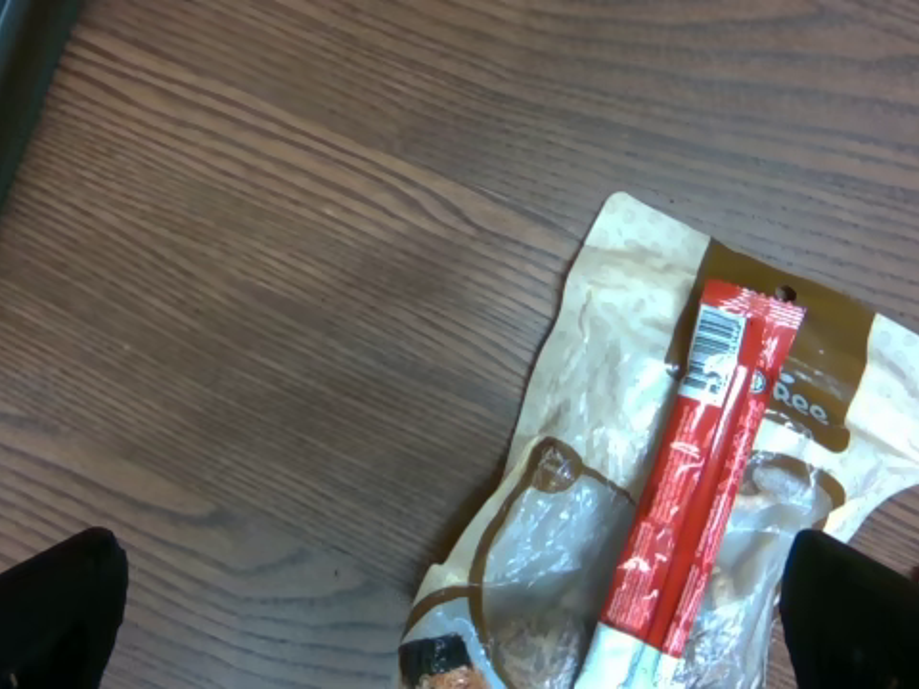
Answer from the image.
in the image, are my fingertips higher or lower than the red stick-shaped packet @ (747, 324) lower
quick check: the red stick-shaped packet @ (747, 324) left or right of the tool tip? right
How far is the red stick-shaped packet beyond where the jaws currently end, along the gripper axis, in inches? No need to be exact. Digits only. 5
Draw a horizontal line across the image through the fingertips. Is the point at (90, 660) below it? yes
